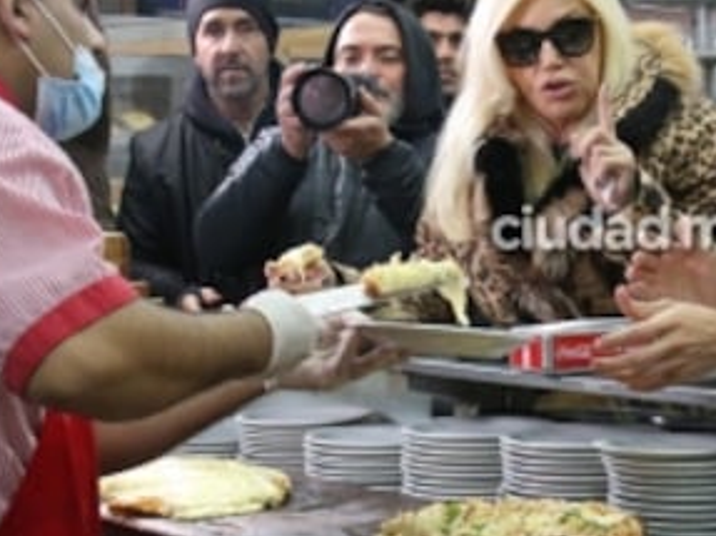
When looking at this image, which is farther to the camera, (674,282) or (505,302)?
(505,302)

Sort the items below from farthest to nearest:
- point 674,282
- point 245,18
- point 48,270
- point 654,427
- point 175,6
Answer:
point 175,6, point 245,18, point 654,427, point 674,282, point 48,270

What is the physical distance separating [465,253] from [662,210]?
515 mm

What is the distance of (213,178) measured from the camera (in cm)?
485

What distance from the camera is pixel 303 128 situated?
4.18m

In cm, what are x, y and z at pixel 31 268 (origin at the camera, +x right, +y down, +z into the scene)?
(-35, 0, 188)

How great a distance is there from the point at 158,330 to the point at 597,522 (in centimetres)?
120

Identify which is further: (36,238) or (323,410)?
(323,410)

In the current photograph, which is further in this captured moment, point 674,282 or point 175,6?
point 175,6

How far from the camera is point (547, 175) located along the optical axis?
3.66 metres

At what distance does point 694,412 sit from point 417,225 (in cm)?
103

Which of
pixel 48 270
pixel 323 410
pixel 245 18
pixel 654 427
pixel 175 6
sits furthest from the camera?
pixel 175 6

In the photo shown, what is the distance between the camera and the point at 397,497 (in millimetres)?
3504

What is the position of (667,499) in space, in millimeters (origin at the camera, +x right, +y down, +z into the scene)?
(540, 405, 3007)

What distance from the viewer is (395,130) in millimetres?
4543

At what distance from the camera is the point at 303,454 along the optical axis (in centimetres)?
379

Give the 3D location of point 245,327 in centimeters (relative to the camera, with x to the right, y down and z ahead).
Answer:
(-14, 7, 214)

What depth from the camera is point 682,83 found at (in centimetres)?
361

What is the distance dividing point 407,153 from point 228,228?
1.67 feet

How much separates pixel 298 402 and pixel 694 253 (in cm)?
146

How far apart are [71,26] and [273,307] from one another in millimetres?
456

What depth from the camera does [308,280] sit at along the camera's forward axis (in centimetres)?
337

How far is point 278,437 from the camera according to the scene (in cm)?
380
